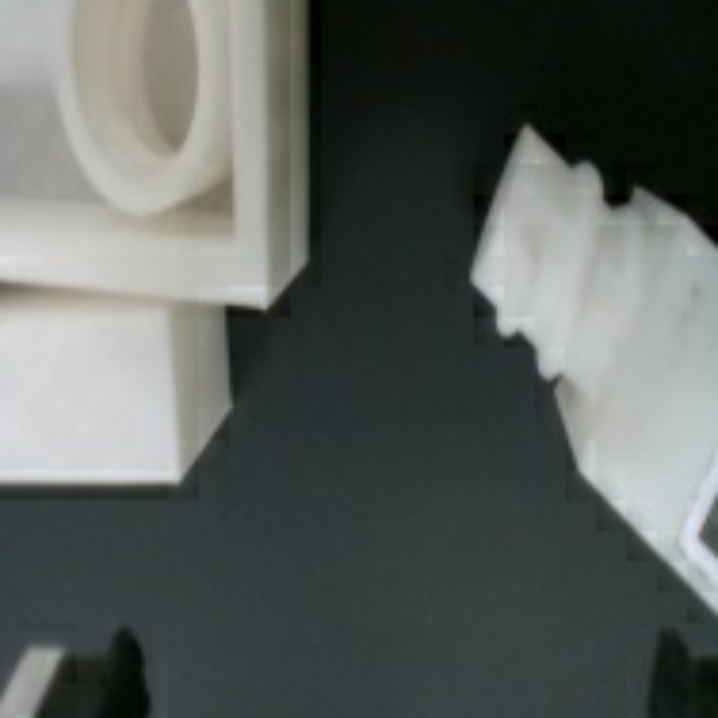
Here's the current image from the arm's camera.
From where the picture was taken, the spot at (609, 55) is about 12.9 cm away.
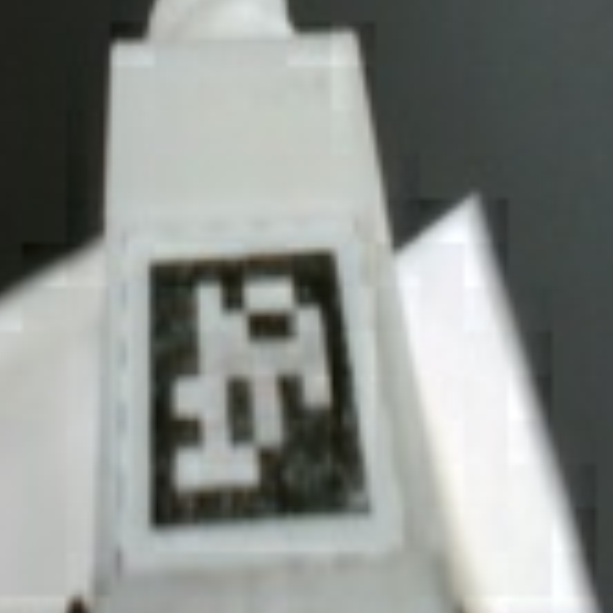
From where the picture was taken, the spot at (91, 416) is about 19.5 cm away.
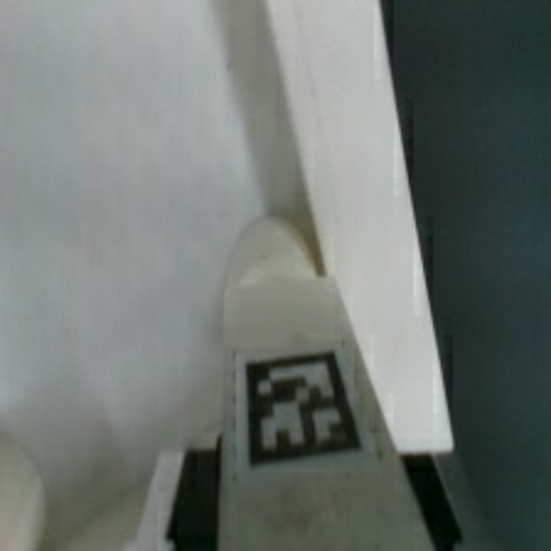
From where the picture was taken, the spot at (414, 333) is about 12.3 cm away.
